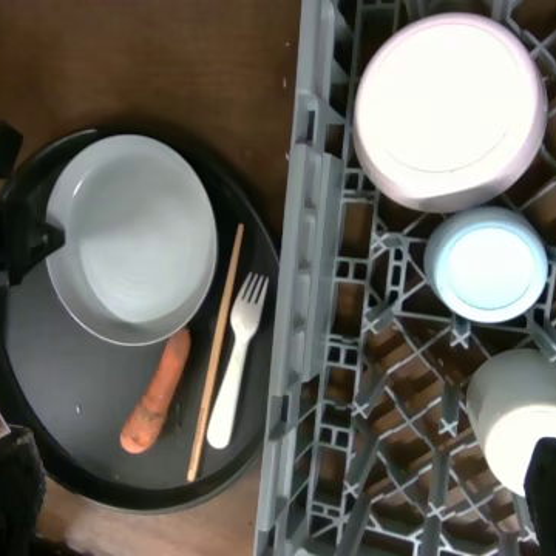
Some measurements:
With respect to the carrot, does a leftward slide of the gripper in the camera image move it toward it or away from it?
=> Toward it
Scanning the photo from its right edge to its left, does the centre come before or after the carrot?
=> Before
